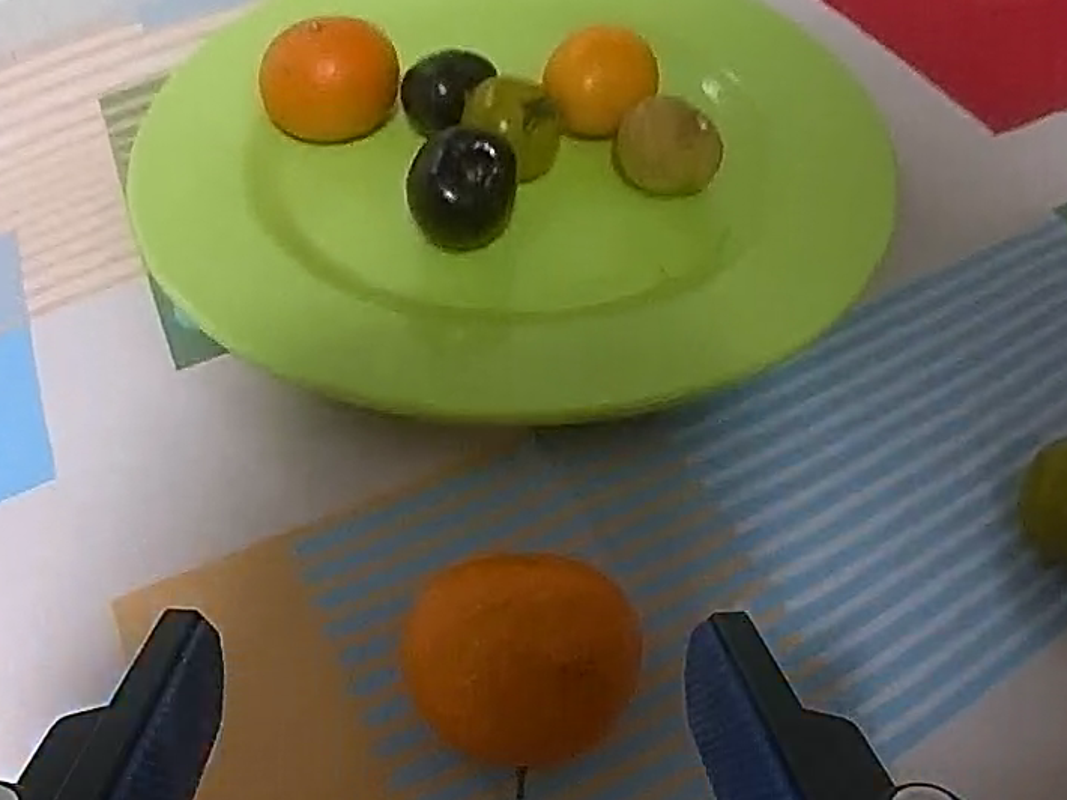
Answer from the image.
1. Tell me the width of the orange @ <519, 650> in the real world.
4.0 centimeters
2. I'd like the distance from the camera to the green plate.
22.4 centimeters
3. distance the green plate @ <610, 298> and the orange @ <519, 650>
10.9 centimeters
